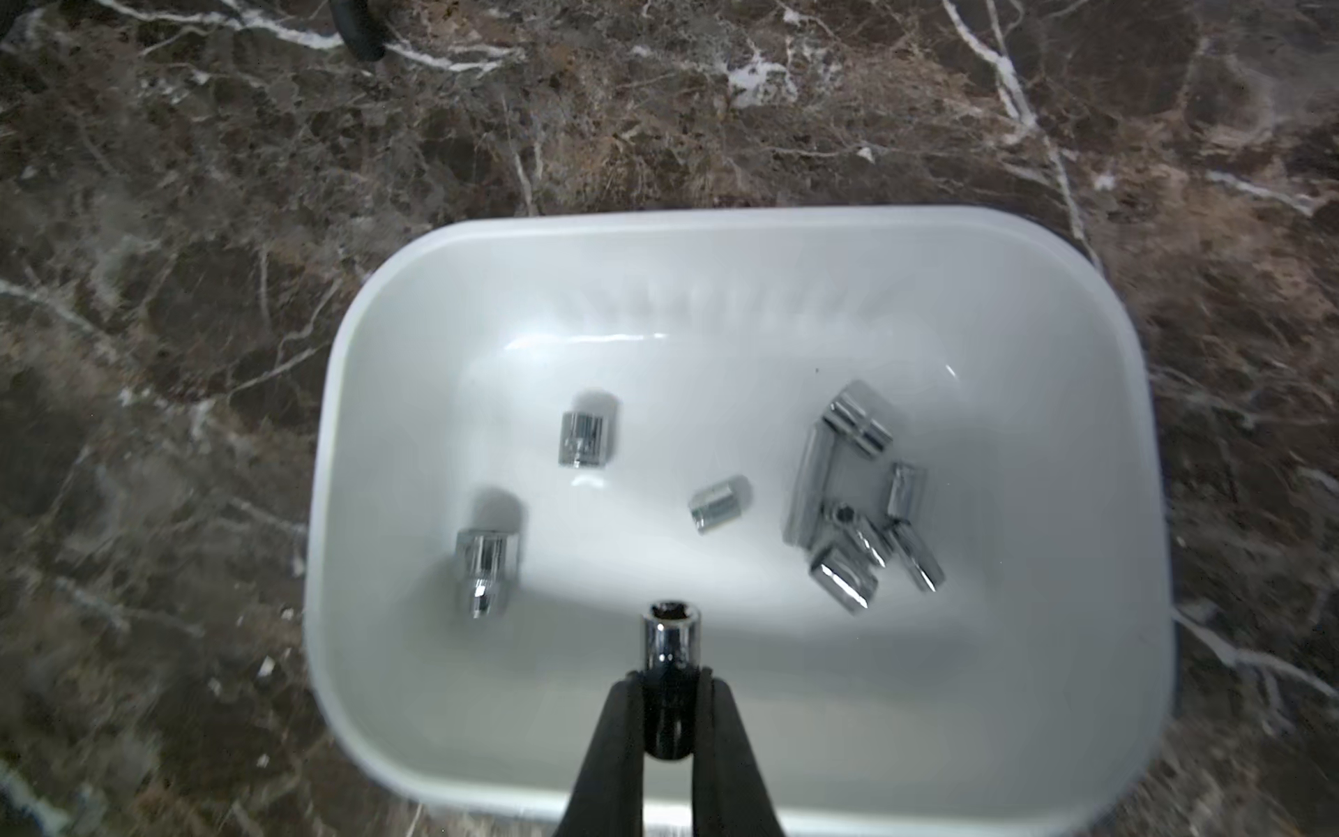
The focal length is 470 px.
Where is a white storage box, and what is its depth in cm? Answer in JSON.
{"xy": [725, 221], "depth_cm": 14.7}
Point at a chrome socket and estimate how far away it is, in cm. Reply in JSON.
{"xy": [673, 637], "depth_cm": 9.0}
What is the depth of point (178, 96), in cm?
25.0
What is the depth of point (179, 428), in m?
0.23
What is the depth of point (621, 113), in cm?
22.8
